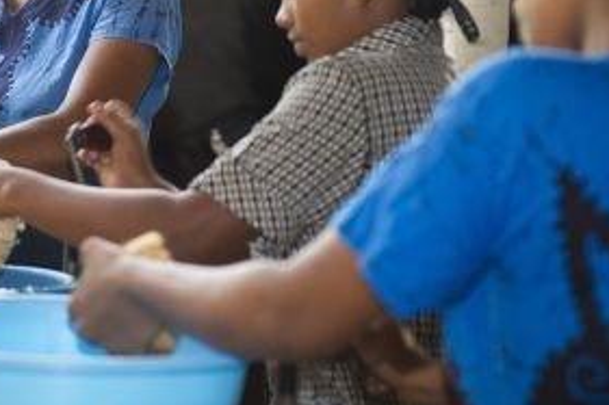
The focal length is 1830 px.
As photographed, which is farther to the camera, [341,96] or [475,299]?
[341,96]

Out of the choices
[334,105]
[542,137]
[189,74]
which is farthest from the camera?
[189,74]

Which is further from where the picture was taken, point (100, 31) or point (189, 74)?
point (189, 74)

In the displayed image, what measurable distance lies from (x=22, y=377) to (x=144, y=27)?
59.8 inches

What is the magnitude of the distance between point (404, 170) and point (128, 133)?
96 cm

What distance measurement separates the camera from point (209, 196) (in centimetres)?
233

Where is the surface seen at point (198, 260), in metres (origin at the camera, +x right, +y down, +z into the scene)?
(-0.14, 0.07, 2.33)

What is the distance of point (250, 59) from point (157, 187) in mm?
5806

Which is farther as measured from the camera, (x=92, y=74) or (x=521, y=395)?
(x=92, y=74)

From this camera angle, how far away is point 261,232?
7.61 ft

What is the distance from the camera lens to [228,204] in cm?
232

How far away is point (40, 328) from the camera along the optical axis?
2.08m

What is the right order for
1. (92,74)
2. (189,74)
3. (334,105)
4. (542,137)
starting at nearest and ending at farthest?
(542,137) < (334,105) < (92,74) < (189,74)

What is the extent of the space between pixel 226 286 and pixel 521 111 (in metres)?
0.34

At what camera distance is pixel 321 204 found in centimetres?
234

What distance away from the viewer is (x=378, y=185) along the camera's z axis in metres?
1.70

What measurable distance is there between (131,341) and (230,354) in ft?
0.42

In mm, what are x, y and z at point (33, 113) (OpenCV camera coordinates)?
(-485, -159, 3247)

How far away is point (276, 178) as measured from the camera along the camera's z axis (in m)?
2.31

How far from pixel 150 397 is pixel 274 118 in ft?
2.12

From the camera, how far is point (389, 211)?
1668mm

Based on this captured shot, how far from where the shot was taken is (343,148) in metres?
2.34

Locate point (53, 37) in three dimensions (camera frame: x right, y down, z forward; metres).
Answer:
(-0.46, -0.30, 3.30)
